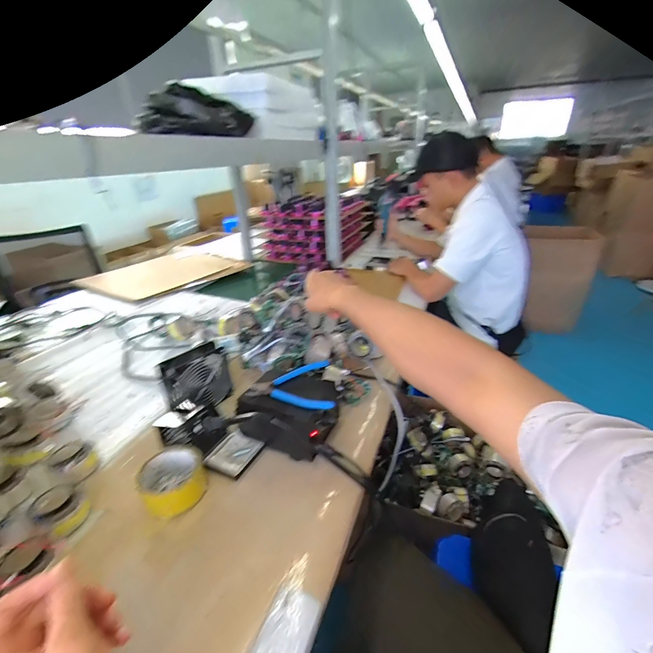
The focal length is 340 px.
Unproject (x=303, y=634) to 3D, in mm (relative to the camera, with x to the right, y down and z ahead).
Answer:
(-24, 321, 350)

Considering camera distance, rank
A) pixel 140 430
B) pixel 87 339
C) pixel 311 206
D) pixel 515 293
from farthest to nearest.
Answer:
pixel 311 206
pixel 515 293
pixel 87 339
pixel 140 430

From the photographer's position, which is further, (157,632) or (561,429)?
(157,632)

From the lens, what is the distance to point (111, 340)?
95.2 cm

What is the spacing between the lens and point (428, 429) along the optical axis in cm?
101.2

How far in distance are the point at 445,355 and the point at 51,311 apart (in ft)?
4.444

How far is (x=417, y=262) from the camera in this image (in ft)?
4.383

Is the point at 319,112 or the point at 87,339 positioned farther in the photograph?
the point at 319,112

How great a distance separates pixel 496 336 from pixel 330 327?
0.750 m

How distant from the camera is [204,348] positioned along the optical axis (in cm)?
64.3

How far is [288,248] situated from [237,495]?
4.188 ft

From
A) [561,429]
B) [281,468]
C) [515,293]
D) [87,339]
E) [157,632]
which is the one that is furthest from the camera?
[515,293]

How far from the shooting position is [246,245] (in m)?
1.610

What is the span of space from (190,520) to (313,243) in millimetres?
1300

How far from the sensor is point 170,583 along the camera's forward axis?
0.400 m

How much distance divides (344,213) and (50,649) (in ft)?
4.971

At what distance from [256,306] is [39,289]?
1599mm

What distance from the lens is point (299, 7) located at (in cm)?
130.5

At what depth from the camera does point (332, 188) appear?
4.158 feet

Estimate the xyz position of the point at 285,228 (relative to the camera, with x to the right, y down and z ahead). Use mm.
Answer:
(-194, -457, 1574)

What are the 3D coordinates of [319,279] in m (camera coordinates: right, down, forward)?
(-0.012, -0.084, 0.608)

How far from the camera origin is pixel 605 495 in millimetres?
233

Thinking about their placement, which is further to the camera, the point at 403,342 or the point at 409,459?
the point at 409,459
